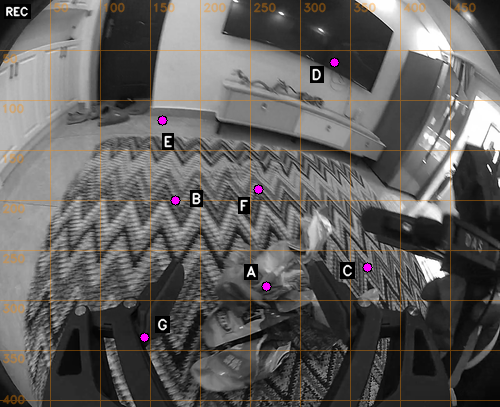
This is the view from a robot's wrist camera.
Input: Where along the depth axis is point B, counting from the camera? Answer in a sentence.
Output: The camera's distance to point B comes out to 221 mm.
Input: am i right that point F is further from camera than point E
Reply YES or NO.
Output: NO
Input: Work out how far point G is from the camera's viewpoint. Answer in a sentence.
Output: The estimated depth of point G from the camera is 56 mm.
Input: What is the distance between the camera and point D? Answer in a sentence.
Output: In camera coordinates, point D has a depth of 1228 mm.
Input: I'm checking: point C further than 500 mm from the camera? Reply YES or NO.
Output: NO
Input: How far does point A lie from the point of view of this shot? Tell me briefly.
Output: Point A lies at roughly 131 mm from the camera.
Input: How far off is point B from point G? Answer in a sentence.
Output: The distance of point G from point B is about 182 mm.
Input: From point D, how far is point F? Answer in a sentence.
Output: The Euclidean distance from point D to point F measures 1813 mm.
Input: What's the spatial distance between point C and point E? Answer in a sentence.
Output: The Euclidean distance from point C to point E measures 1763 mm.
